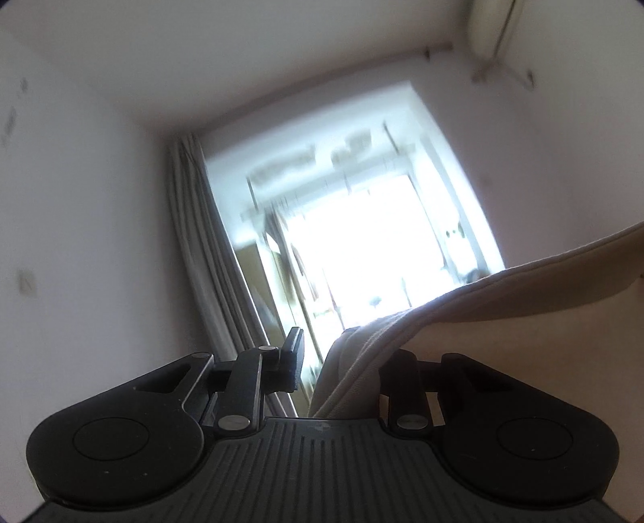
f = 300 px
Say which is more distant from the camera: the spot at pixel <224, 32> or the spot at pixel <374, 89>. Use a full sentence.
Out of the spot at pixel <224, 32> and the spot at pixel <374, 89>, the one further from the camera is the spot at pixel <374, 89>.
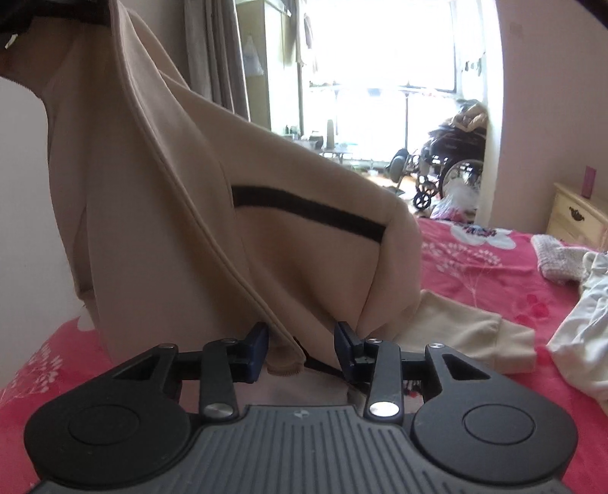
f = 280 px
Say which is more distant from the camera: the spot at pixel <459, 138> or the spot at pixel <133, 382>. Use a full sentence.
Out of the spot at pixel <459, 138> and the spot at pixel <133, 382>, the one further from the camera is the spot at pixel <459, 138>.
